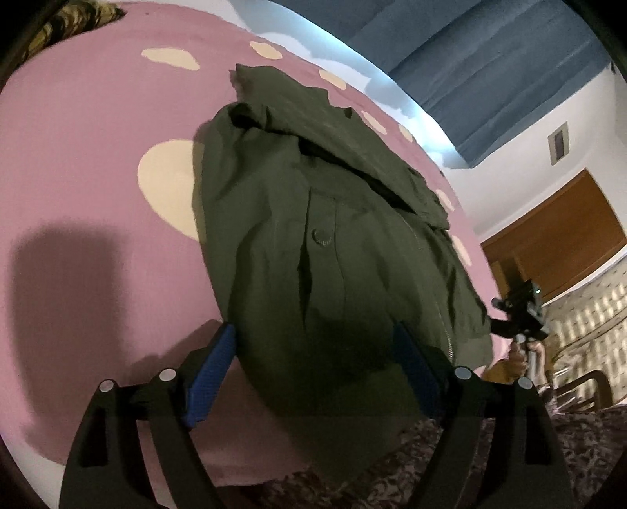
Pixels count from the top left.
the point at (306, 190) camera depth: 18 centimetres
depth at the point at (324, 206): 18 centimetres
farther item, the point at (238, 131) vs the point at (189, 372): the point at (238, 131)
